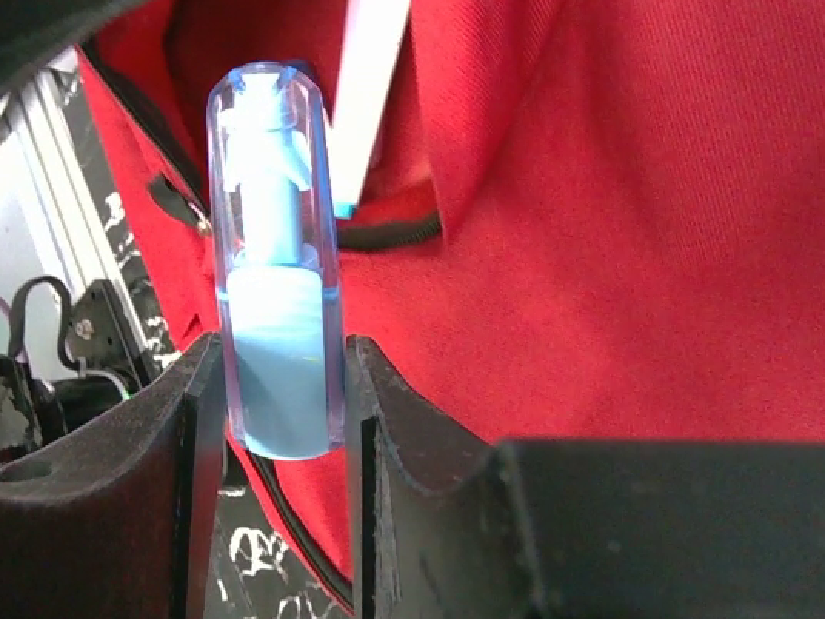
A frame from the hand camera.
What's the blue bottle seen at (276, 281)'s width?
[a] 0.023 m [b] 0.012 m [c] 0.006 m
a

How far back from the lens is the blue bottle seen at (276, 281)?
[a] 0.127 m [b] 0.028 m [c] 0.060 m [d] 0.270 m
a

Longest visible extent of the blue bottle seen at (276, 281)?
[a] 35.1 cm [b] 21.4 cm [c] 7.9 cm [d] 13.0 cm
c

